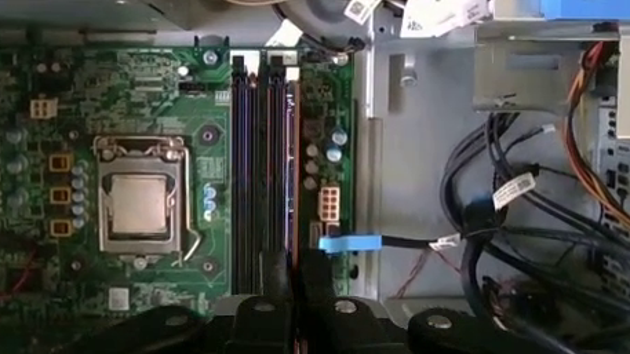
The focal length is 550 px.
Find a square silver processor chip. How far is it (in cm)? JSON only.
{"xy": [137, 207], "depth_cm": 30.3}
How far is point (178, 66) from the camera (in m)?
0.30
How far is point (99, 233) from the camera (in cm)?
30.2
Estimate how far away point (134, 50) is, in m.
0.30
